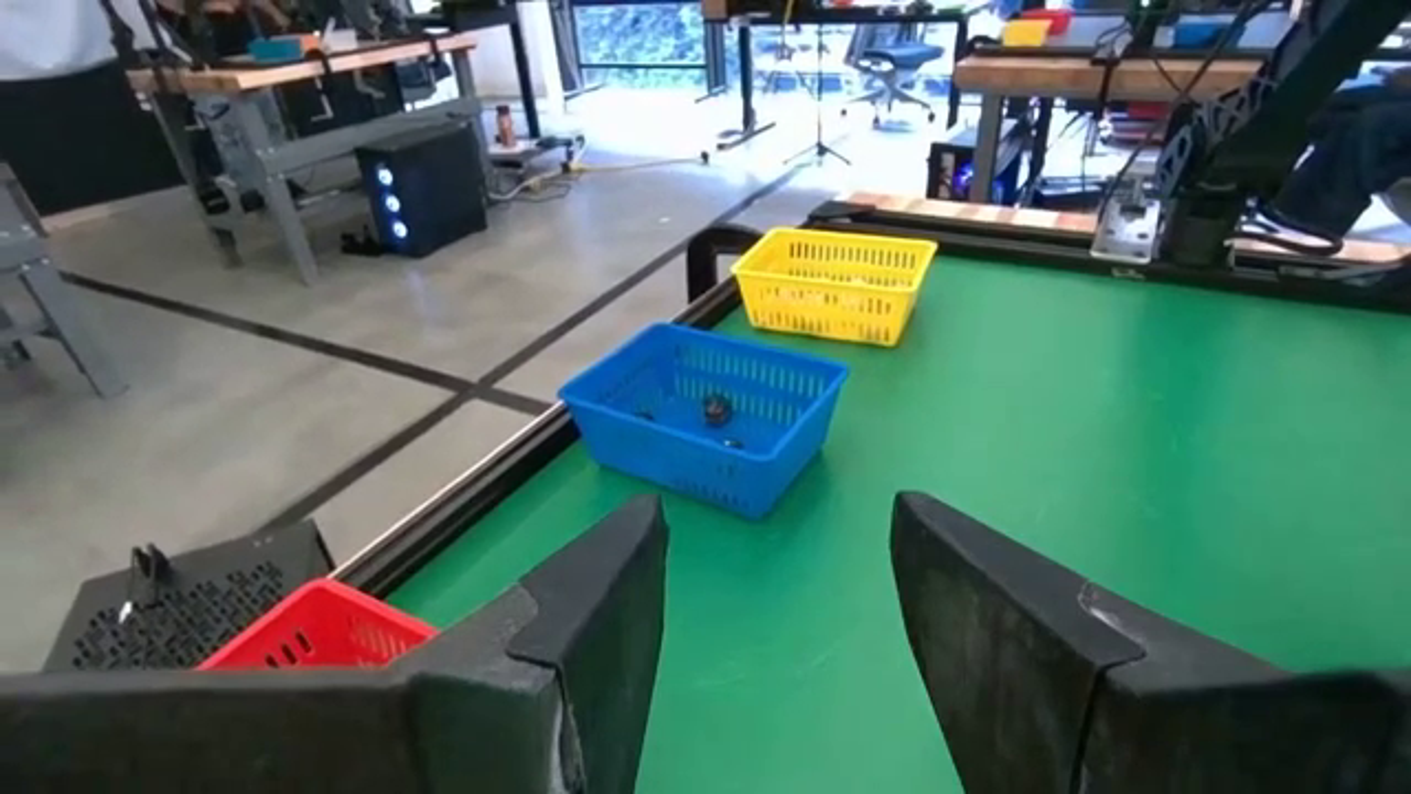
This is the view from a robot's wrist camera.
Is the yellow bin @ (830, 285) more than 0.3 m wide? (yes/no)
=> no
To put the yellow bin @ (830, 285) at the blue bin @ (728, 464), which way in the frame must it move? Answer with up or down.
=> down
